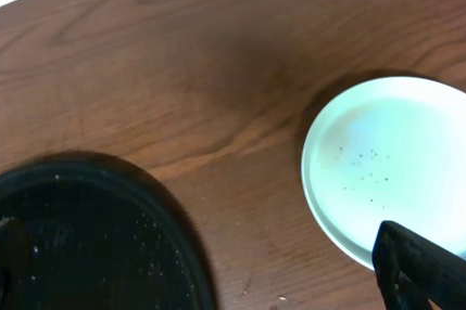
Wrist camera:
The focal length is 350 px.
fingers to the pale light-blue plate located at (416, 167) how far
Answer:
32.3cm
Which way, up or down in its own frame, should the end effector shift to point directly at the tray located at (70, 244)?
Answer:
Down
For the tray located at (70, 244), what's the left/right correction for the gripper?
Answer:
Left: 13.8cm
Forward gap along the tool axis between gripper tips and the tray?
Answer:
21.8cm
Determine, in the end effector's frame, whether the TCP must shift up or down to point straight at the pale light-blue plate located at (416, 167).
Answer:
Down
